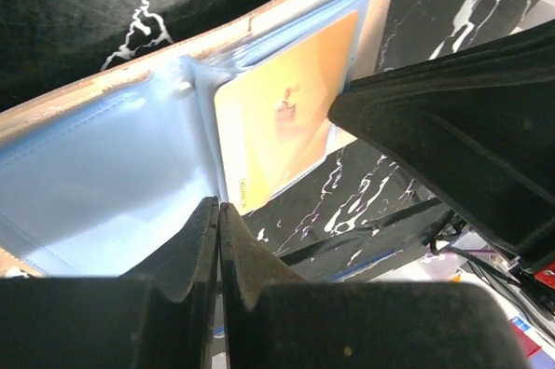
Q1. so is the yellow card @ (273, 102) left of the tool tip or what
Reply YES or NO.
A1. NO

